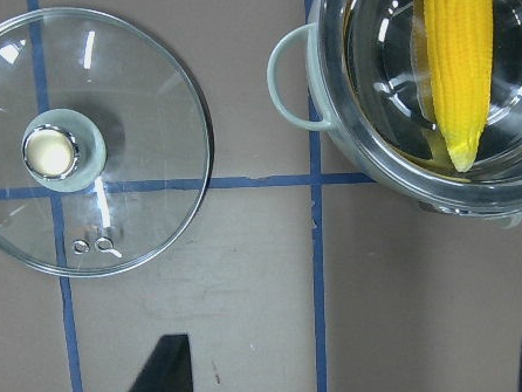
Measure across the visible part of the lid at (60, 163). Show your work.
True size ≈ 23.6 cm
Opposite edges: (4, 248), (146, 35)
Size in the image = sqrt((146 - 4)^2 + (248 - 35)^2) = 256 px
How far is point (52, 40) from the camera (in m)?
0.477
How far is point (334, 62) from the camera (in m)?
0.359
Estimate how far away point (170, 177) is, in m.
0.501
